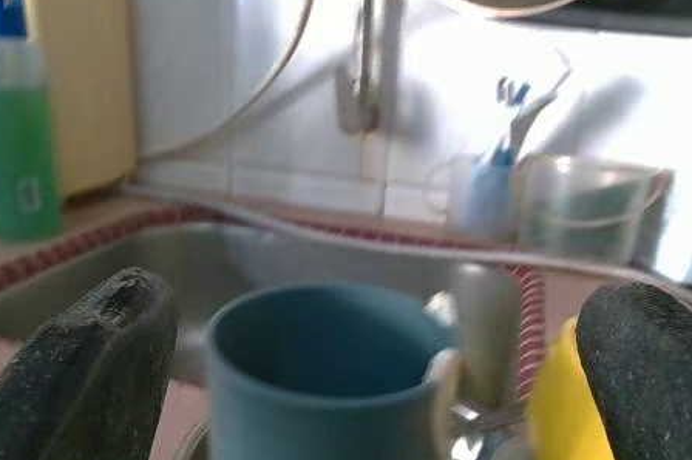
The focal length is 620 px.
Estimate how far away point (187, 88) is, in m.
0.72
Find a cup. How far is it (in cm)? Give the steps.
Location: (294, 457)
Edge pixels: (210, 449), (447, 449)
Apparent size = 447 − 210 = 237 px
True size ≈ 7.0 cm
Depth = focal length × true size / apparent size = 620 × 7.0 / 237 = 18.3 cm
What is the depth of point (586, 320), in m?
0.10
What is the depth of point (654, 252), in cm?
54.1
